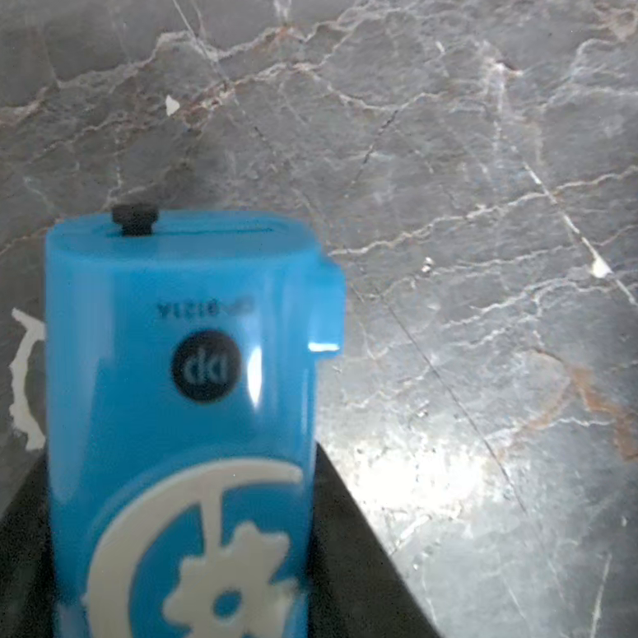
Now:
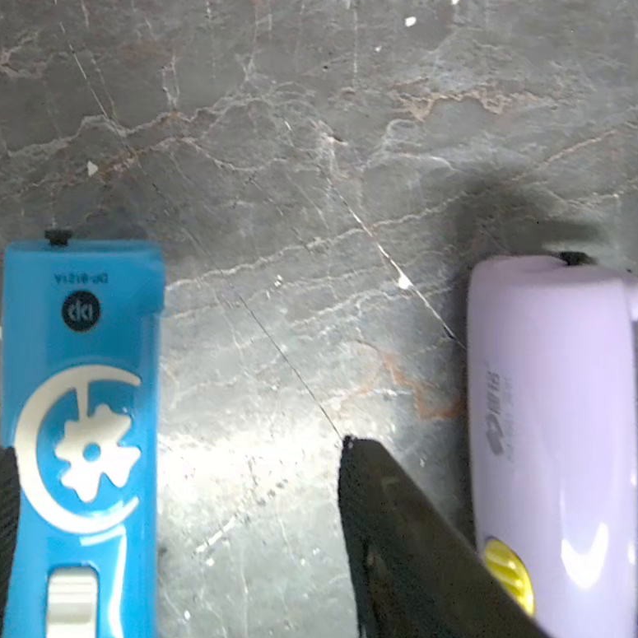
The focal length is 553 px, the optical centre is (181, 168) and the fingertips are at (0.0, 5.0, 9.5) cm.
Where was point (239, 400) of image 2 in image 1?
[374, 431]
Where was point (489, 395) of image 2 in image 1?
out of view
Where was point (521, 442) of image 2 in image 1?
out of view
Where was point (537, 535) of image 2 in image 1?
out of view
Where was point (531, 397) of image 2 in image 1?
out of view
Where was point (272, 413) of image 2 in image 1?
[419, 450]
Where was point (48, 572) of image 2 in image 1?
out of view
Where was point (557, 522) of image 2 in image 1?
out of view
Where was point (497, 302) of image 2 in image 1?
out of view
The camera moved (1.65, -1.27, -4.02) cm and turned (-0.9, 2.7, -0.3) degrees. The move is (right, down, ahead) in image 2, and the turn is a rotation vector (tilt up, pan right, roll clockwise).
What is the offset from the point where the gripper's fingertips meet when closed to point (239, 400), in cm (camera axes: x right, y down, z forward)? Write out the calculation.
Match in image 1: (374, 431)
Lens distortion: small
Corrected for the turn = (374, 431) rotated by (0.9, -2.7, 0.3) degrees = (343, 418)
Shift in x = 343 − 239 = 104 px
Pixels from centre = 343 − 181 = 162 px
Depth = (focal length × move right − pixels from centre × move ahead) / shift = (553 × 1.65 − 162 × (-4.02)) / 104 = (912.45 − (-651.24)) / 104 = 1563.69 / 104 = 15.0 cm
Right of the camera ≈ 1.6 cm
Down from the camera ≈ 5.9 cm
From the fingertips = (right, down, depth) − fingertips = (1.6, 5.9, 15.0) − (0.0, 5.0, 9.5) = (1.6, 0.9, 5.5) cm
If I closed now, would that point be between the fingertips? no
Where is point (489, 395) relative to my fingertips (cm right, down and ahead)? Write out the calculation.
Match in image 1: out of view, so can't triangulate
Estimated depth ≈ 14.1 cm
Right of the camera ≈ 7.8 cm
Down from the camera ≈ 5.4 cm
From the fingertips = (right, down, depth) − fingertips = (7.8, 5.4, 14.1) − (0.0, 5.0, 9.5) = (7.8, 0.4, 4.6) cm
If I closed now, would that point be between the fingertips? no
